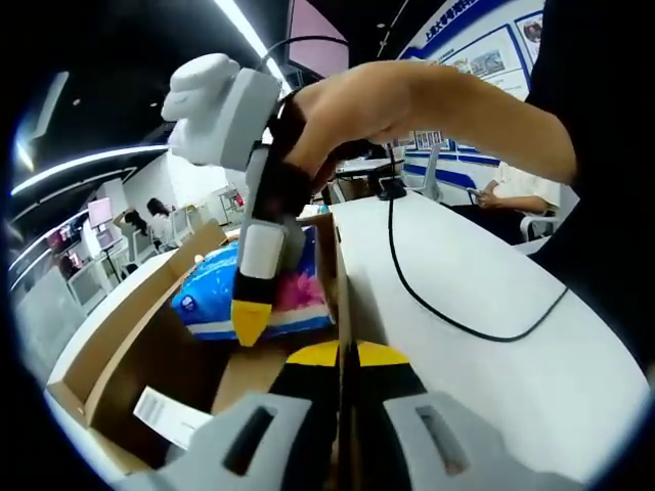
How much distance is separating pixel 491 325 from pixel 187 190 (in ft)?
17.516

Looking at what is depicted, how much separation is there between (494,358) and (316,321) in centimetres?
15.8

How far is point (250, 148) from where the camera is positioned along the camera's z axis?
0.338 feet

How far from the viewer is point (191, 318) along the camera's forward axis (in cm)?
15.0

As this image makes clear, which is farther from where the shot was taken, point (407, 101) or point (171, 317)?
point (171, 317)

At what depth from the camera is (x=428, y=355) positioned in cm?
16.2

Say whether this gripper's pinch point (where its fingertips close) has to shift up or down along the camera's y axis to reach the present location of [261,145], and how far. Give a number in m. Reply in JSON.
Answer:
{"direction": "up", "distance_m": 0.107}

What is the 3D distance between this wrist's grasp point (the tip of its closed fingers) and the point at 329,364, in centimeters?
3.9

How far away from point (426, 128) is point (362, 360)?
13.7 centimetres

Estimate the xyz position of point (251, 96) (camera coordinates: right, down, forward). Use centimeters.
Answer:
(-4.8, -8.3, 9.0)

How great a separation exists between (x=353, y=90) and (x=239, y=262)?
0.368 ft

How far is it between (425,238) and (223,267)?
1.059 ft

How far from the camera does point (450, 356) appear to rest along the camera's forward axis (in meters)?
0.153

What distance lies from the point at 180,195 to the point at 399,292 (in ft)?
17.582

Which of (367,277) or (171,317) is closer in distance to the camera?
(171,317)

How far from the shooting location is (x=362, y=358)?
91mm

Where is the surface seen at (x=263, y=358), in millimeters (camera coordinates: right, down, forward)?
(-77, 113, 193)

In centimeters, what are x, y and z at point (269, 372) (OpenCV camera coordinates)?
(-6.5, 11.7, 17.2)

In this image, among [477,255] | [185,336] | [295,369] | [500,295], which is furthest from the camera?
[477,255]

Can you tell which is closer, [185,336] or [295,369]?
[295,369]

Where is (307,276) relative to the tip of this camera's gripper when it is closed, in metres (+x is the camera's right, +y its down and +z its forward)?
(-0.019, -0.031, 0.022)

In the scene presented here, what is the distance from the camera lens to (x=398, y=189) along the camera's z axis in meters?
0.662

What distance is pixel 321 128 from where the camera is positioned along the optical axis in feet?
0.319

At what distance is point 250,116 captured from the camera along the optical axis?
9.5 cm

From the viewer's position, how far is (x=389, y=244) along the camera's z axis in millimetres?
370

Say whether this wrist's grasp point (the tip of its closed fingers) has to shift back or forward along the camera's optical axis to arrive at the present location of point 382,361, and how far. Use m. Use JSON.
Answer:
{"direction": "back", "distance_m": 0.037}

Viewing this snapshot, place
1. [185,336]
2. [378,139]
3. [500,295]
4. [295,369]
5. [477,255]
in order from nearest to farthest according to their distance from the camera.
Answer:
[295,369], [378,139], [185,336], [500,295], [477,255]
